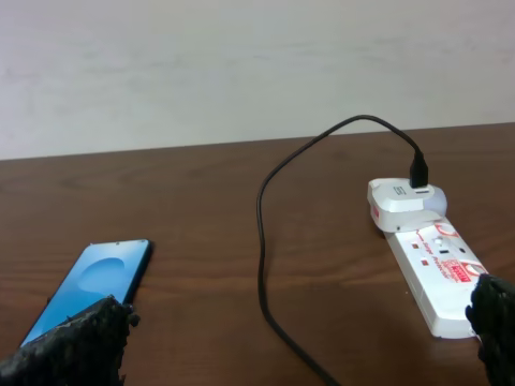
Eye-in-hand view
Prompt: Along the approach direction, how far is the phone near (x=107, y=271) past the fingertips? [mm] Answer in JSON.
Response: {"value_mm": 200}

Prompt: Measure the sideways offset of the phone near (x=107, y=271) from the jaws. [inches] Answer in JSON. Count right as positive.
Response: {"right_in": -6.8}

